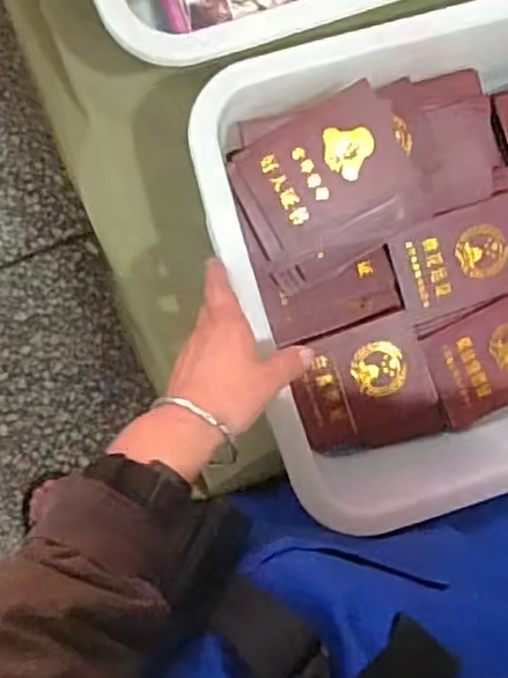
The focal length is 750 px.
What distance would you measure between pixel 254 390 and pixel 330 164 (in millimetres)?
220

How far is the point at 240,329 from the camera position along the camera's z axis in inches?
19.23

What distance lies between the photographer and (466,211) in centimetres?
66.2

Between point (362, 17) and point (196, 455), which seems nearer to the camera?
point (196, 455)

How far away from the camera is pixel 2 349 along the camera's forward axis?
46.56 inches

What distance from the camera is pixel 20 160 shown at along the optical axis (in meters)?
1.194

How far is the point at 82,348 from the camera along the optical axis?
3.959 feet

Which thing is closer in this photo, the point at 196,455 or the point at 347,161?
the point at 196,455

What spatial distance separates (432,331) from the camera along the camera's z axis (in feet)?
2.156

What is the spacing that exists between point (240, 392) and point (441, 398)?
27.1 cm

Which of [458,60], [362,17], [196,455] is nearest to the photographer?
[196,455]

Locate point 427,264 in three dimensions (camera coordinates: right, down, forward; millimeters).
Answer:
(148, -65, 655)

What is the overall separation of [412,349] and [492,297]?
3.42 inches

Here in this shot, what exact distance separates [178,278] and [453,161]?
0.260m

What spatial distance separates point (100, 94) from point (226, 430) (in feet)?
1.228

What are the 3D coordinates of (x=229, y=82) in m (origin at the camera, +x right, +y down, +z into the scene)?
(-0.019, -0.188, 0.543)

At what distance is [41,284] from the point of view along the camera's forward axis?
3.929 feet

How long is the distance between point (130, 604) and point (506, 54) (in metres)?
0.590

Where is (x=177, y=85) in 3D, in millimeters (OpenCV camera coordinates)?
(-70, -229, 664)

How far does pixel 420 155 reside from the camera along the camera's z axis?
646 millimetres

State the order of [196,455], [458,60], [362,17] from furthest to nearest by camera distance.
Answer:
1. [458,60]
2. [362,17]
3. [196,455]

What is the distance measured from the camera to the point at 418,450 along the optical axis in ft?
2.134

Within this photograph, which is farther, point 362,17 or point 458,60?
point 458,60
